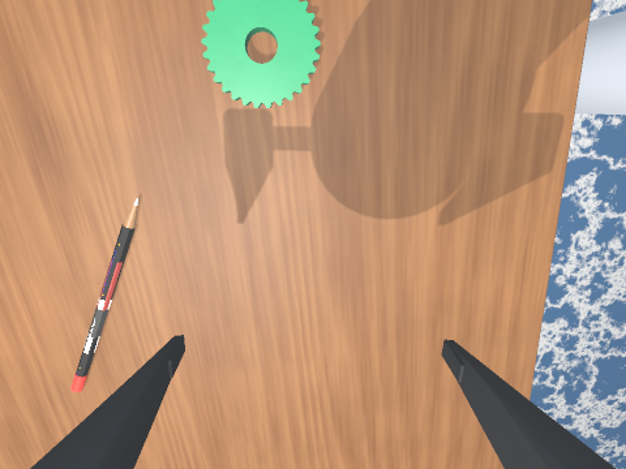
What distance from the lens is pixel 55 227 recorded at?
0.679ft

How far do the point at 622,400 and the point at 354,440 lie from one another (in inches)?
62.97

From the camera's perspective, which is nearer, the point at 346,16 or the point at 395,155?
the point at 346,16

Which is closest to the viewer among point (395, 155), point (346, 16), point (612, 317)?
point (346, 16)

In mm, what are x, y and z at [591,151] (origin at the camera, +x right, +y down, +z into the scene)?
(770, -230, 1048)

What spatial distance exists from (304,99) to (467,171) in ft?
0.335

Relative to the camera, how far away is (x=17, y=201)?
0.657ft

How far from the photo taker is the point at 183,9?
0.576ft

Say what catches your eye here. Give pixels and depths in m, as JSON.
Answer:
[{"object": "pencil", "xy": [106, 298], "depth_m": 0.217}, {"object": "gear", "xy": [240, 29], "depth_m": 0.170}]

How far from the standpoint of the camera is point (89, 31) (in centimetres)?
17.5

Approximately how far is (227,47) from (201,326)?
0.549 ft

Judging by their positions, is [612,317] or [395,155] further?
[612,317]

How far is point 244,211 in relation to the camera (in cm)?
21.2

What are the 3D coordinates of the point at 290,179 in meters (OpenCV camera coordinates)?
(-0.014, -0.032, 0.207)

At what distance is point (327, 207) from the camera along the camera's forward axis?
0.704 ft

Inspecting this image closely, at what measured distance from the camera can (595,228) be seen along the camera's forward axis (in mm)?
1129

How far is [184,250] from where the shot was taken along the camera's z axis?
0.713 ft

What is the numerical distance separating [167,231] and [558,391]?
5.181 feet
